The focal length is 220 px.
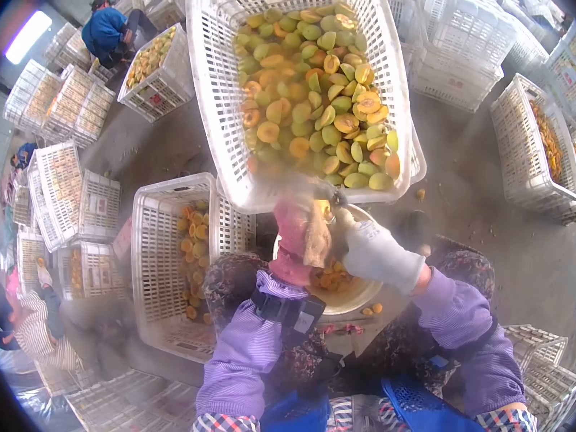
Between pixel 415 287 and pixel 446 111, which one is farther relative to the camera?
pixel 446 111

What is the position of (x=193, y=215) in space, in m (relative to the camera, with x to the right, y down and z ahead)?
(-0.349, -0.002, 0.761)

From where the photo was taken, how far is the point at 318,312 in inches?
10.95

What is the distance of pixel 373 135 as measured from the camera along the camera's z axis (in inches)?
15.54

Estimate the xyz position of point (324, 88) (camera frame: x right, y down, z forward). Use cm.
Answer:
(7.9, -29.4, 44.4)

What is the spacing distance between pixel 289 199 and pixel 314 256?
78 millimetres

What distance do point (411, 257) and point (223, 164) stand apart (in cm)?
35.5

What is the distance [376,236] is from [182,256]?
0.754m

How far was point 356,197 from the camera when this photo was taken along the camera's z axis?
0.389 meters

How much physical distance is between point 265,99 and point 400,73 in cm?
31.1

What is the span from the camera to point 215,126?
383 millimetres

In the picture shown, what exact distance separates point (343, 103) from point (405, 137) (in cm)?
15.7

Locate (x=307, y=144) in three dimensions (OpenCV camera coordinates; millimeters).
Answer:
(42, -163, 484)

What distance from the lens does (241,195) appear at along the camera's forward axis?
0.453 metres

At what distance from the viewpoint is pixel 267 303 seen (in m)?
0.278

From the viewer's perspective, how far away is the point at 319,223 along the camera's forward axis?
0.271 meters

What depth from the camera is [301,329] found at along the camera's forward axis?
0.902 ft

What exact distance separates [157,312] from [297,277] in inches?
25.38

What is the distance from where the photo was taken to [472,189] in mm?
634

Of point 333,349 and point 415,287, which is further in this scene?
point 333,349
